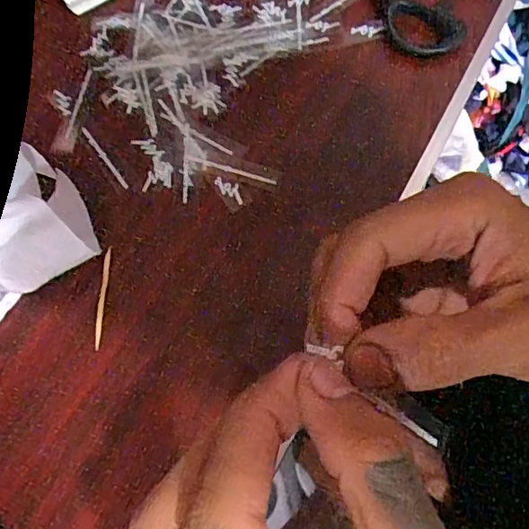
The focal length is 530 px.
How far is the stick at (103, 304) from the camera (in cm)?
29.0
